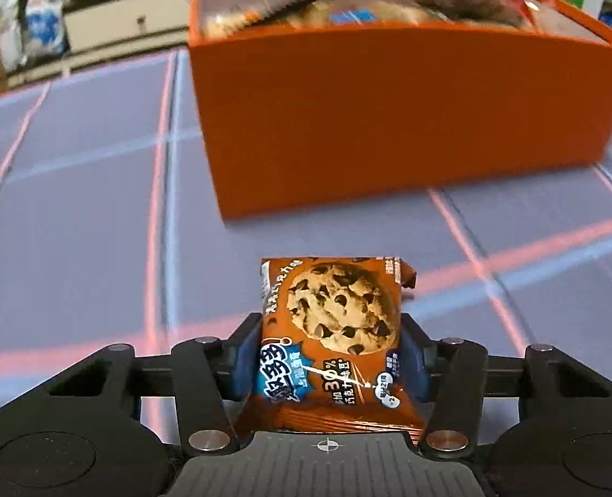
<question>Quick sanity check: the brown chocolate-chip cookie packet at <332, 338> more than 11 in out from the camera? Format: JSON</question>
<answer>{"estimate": false}</answer>
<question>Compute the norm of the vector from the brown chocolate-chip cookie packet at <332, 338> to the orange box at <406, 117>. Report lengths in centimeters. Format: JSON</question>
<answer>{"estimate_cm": 11.9}</answer>
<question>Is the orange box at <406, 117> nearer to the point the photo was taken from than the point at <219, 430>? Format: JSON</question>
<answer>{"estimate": false}</answer>
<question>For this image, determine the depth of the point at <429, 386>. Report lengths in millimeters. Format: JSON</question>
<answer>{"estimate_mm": 98}</answer>
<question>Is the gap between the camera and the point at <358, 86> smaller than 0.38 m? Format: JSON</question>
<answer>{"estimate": true}</answer>
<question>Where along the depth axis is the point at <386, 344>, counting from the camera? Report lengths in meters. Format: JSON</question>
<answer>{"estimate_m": 0.124}</answer>
